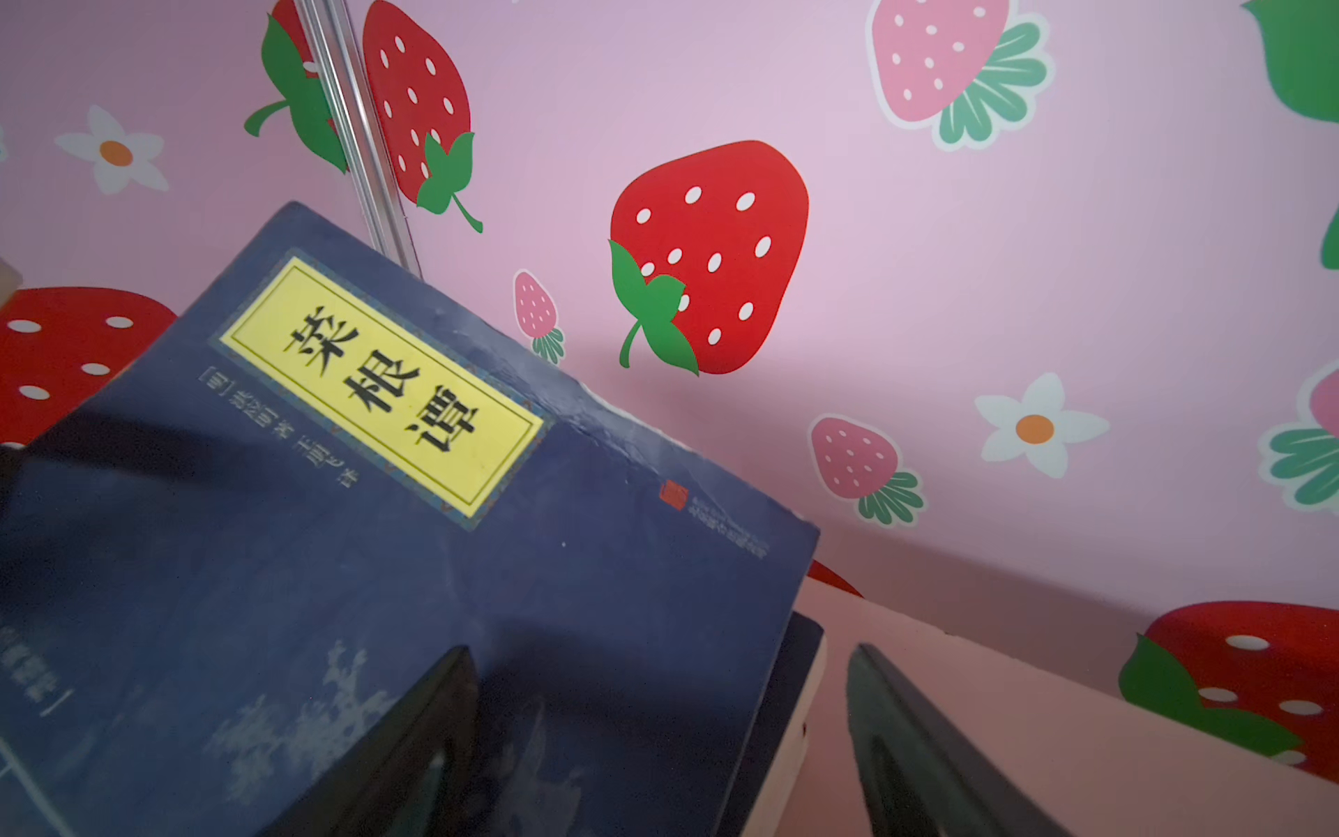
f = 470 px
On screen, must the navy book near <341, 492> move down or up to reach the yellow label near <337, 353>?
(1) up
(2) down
(1) up
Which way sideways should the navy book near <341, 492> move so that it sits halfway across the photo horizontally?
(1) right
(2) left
(1) right
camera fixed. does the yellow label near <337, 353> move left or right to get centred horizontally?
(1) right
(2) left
(1) right
